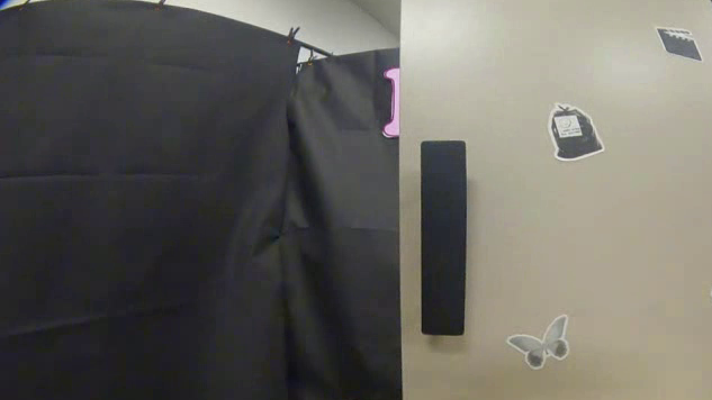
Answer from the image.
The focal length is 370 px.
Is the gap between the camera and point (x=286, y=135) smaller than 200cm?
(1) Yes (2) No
(1) Yes
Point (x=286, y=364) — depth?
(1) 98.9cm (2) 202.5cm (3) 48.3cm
(1) 98.9cm
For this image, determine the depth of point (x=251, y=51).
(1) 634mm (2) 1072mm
(2) 1072mm
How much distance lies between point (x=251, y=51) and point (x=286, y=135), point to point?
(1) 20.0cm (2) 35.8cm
(2) 35.8cm
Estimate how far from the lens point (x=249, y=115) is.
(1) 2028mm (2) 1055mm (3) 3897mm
(2) 1055mm
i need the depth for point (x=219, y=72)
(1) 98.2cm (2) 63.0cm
(1) 98.2cm
